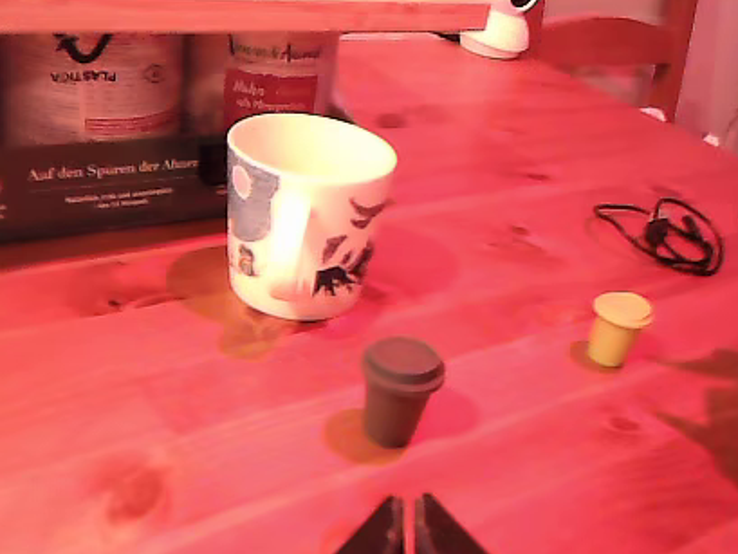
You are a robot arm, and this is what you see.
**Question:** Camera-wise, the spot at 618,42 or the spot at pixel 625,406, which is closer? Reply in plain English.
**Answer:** Depth-wise, of the spot at 618,42 and the spot at pixel 625,406, the nearer is the spot at pixel 625,406.

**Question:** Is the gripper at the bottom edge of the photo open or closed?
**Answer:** Closed, or nearly so

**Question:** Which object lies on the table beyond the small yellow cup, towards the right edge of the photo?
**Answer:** A coiled black cable

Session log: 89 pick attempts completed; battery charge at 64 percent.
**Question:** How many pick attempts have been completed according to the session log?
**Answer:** The session log states that 89 pick attempts have been completed.

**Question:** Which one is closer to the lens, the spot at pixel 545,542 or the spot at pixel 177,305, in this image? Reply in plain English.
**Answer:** Of the spot at pixel 545,542 and the spot at pixel 177,305, the lower depth value goes to the spot at pixel 545,542.

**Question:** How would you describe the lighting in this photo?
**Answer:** The scene is lit with a strong reddish-pink cast, and some pale surfaces appear very bright.

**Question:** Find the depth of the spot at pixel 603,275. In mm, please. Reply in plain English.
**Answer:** In this image, the depth of the spot at pixel 603,275 is roughly 530 millimeters.

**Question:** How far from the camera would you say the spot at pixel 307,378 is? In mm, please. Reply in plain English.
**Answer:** Relative to the camera, the spot at pixel 307,378 sits at a depth of 385 millimeters.

